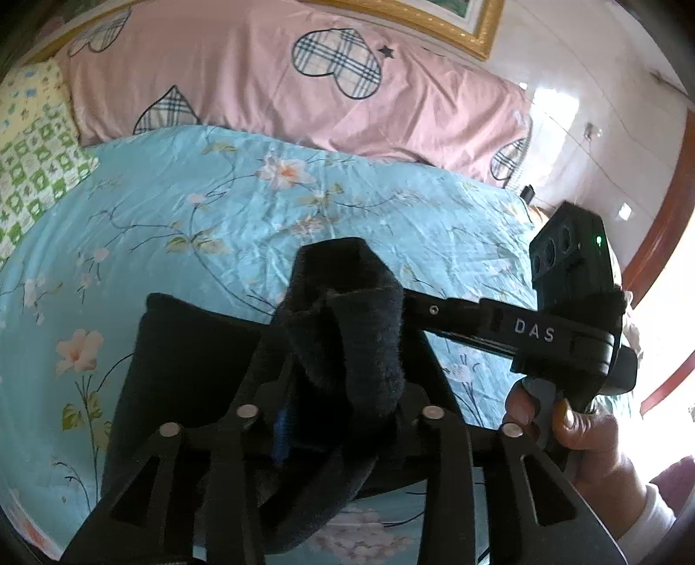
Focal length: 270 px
[request] What distance separates the bed located at (269, 209) from the camera (millimetres)? Leave out the unit.
[reply] 378
[request] Depth reading at the point at (152, 127) (millimetres)? Leave out the unit.
[reply] 398
[request] Which is closer to where the photo was taken from, the point at (302, 184) or the point at (365, 364)?
[reply] point at (365, 364)
[request] I'm trying to figure out if the pink quilt located at (304, 96) or the point at (469, 331) is closer to the camera. Which?
[reply] point at (469, 331)
[request] Is the point at (250, 290) set back farther from the camera than the point at (557, 307)? Yes or no?
[reply] Yes.
[request] Depth of the point at (545, 150) from the viewer (millimetres)? Leave out the unit.
[reply] 832
